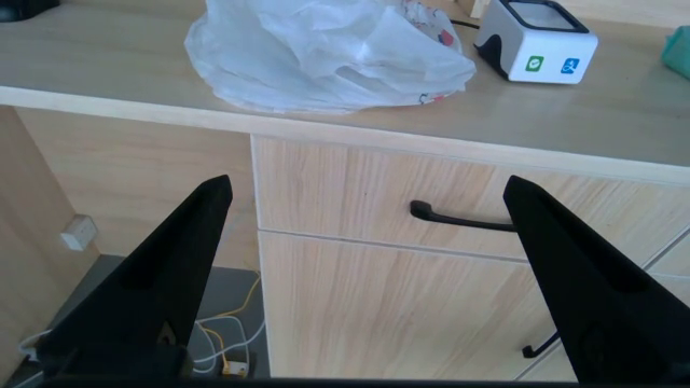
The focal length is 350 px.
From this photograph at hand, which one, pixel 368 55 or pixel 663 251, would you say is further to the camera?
pixel 663 251

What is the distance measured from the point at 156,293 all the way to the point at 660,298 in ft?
0.358

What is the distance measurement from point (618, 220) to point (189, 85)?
43.7 cm

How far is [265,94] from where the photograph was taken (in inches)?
10.88

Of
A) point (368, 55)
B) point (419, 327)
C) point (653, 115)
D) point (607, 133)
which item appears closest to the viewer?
point (368, 55)

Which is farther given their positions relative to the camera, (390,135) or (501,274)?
(501,274)

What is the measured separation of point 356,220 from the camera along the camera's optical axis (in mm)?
371

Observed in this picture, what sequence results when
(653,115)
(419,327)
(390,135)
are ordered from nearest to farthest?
(390,135) → (653,115) → (419,327)

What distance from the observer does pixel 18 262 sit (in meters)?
0.946

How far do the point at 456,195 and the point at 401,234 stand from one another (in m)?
0.076

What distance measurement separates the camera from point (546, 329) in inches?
19.98

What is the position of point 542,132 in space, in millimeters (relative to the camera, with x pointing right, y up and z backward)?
(180, 64, -323)

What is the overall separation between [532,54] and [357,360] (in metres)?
0.533

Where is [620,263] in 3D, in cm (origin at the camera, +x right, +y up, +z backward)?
(6.5, -1.5, -8.4)

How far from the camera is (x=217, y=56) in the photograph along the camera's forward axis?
27.7 cm

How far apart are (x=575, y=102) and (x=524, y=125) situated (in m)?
0.107

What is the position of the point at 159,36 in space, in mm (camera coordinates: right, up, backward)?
(-227, 200, -424)

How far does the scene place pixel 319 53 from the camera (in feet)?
0.787

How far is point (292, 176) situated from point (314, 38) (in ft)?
0.448

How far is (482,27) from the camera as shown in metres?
0.440

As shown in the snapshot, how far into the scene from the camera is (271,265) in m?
0.441

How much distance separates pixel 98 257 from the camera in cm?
124.2

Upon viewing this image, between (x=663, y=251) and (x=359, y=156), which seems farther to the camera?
(x=663, y=251)
